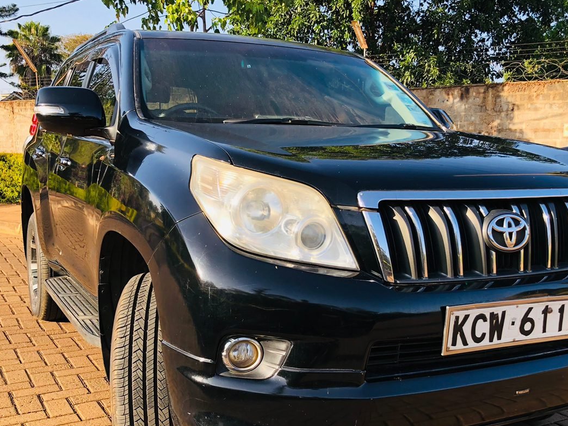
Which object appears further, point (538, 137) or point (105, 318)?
point (538, 137)

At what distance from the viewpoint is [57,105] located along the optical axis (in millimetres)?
3067

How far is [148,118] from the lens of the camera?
291 cm

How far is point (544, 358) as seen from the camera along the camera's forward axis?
2.26 meters

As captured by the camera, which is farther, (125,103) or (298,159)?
(125,103)

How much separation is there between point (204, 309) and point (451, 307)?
0.73m

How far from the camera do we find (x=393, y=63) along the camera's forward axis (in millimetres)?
19598

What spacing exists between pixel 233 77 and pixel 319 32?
1840 cm

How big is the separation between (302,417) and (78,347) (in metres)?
2.89

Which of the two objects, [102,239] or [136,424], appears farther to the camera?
[102,239]

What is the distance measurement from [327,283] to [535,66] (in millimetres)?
13035

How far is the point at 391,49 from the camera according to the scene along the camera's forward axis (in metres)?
22.0

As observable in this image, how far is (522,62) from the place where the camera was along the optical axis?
45.5ft

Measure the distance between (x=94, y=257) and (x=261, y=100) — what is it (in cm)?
102

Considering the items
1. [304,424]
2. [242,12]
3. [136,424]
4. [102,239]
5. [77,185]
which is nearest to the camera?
[304,424]

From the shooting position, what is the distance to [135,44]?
11.1 feet

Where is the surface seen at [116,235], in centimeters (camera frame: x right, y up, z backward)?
(-65, -9, -281)

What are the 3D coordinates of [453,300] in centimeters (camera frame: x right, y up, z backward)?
(51, -26, -209)

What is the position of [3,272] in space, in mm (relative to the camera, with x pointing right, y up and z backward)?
(-2812, -604, -7268)

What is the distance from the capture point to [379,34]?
72.7ft

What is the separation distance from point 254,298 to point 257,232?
0.69 ft

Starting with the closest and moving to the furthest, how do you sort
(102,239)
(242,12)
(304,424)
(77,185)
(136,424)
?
(304,424) < (136,424) < (102,239) < (77,185) < (242,12)

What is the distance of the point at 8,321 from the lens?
5226 millimetres
